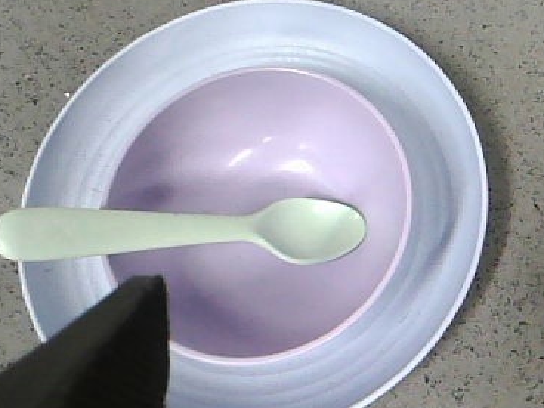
Input: How far left or right should I steer the arm to line up with the spoon? Roughly is fine. Say it as you would aloud.
Output: Left: one inch
Input: How far past the fingertips, in the pointing direction, is the spoon? Roughly is fine. Say it as you would aloud.
Output: Eight inches
